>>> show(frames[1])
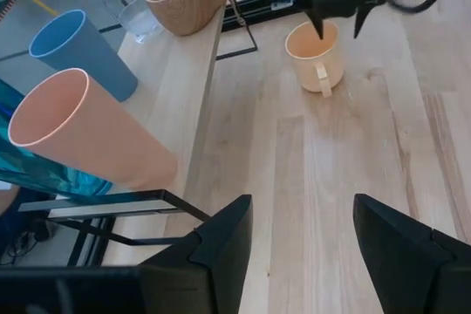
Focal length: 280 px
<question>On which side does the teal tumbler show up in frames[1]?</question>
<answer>left</answer>
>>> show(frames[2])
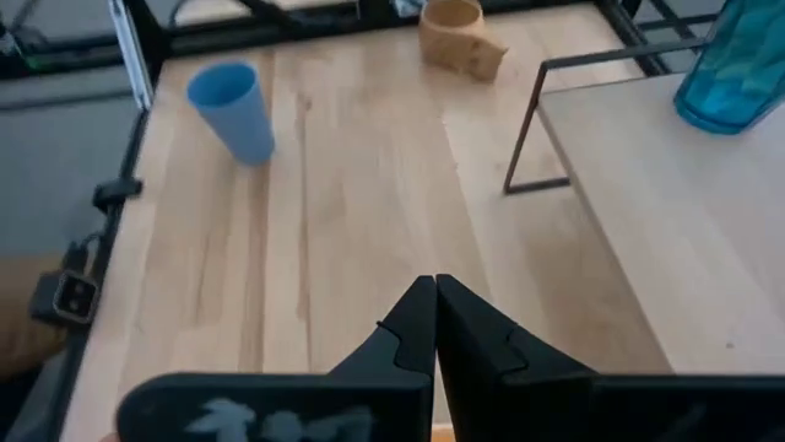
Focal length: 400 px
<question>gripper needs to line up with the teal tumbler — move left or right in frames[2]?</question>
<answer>right</answer>
